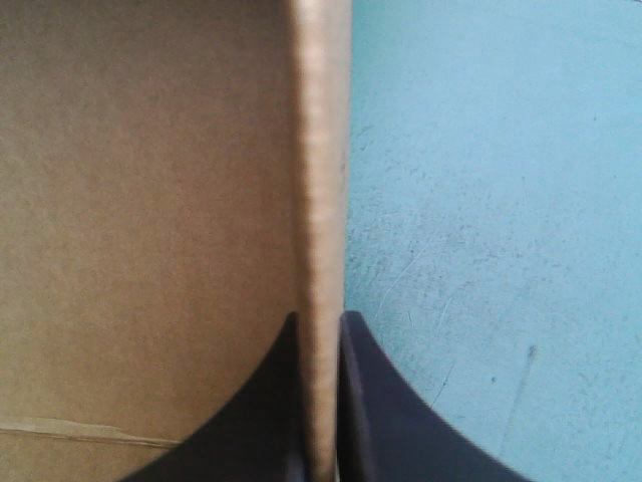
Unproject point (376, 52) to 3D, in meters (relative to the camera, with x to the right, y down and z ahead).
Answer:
(0.056, -0.161, 0.486)

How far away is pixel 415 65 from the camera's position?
1.572 feet

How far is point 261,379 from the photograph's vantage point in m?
0.086

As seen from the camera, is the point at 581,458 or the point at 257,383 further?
the point at 581,458

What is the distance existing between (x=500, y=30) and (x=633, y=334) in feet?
0.974

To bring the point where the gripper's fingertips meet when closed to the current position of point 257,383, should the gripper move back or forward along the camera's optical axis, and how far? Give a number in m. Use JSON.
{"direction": "back", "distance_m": 0.037}

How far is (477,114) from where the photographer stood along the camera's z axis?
460 mm

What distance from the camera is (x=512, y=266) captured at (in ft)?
1.358

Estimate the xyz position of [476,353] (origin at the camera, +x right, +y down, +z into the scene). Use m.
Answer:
(0.124, 0.108, 0.394)

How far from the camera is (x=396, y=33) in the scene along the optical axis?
0.491m

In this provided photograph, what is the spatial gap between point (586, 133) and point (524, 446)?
27.0 cm

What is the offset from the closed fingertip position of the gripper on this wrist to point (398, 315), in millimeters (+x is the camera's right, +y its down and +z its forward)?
(64, 49, 285)

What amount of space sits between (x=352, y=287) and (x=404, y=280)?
44 mm

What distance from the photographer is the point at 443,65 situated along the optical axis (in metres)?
0.477

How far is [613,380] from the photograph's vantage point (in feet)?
1.251

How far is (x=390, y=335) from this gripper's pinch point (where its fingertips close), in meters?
0.294

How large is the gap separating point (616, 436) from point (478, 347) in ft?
0.370

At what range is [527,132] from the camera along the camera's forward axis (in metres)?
0.451

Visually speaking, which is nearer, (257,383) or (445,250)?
(257,383)

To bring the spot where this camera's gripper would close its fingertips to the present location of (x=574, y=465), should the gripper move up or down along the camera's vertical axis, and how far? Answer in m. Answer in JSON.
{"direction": "down", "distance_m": 0.149}

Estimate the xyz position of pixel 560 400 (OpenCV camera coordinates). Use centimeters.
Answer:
(18.3, 13.8, 38.0)

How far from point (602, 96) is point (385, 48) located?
20.3cm

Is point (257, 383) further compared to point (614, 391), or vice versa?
point (614, 391)

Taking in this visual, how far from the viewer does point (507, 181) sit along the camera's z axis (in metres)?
0.438

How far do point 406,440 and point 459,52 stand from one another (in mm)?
469
